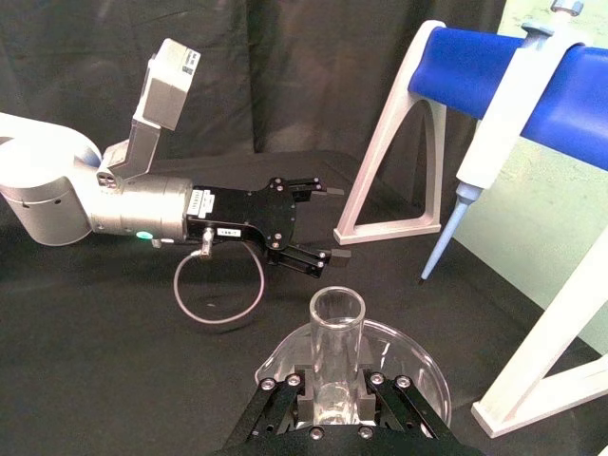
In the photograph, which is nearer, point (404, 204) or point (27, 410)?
point (27, 410)

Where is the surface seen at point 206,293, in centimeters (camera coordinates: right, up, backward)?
(-10.6, -7.1, -41.1)

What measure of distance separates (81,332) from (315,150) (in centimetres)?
58.3

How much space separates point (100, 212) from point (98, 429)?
0.169m

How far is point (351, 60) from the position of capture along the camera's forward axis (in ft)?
2.381

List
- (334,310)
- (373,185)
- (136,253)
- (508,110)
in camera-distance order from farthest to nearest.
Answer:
(373,185) → (136,253) → (508,110) → (334,310)

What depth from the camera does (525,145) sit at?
729 millimetres

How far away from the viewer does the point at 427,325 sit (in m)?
0.402

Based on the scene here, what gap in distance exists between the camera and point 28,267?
1.399 ft

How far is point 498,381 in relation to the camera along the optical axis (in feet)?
0.970

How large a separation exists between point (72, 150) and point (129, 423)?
0.751 ft

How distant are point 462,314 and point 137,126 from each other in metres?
0.374

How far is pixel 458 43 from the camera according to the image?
36.2cm

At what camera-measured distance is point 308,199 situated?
0.391 meters

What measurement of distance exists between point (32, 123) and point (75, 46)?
1.121 feet

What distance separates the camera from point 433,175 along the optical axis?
515 mm

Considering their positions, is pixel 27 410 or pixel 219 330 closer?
pixel 27 410

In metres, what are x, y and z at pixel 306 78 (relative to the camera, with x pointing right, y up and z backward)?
(0.006, 0.294, -0.728)

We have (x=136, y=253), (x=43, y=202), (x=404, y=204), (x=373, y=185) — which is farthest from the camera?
(x=373, y=185)

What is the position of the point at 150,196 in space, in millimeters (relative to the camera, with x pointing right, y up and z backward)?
(-130, 28, -317)

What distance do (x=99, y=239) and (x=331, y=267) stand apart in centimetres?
30.1

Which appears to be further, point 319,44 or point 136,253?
point 319,44

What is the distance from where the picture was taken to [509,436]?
0.975ft
